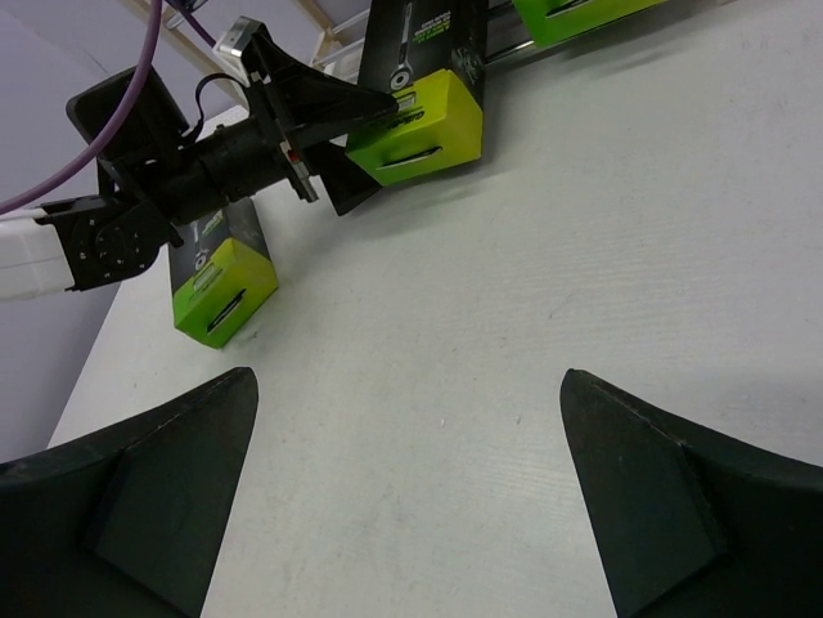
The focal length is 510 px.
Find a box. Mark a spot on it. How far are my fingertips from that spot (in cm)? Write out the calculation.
Where the fingertips would meet: at (399, 371), depth ~ 14.9 cm
Box: at (224, 276), depth ~ 48.4 cm
Forward = object depth - fingertip depth = 48.4 - 14.9 = 33.5 cm
Right of the fingertips ~ -17.4 cm
Down from the fingertips ~ -4.9 cm
Distance = sqrt(forward**2 + right**2 + down**2) = sqrt(33.5**2 + (-17.4)**2 + (-4.9)**2) = 38.1 cm
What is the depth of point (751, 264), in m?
0.262
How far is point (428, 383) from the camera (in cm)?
35.4
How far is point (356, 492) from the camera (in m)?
0.351
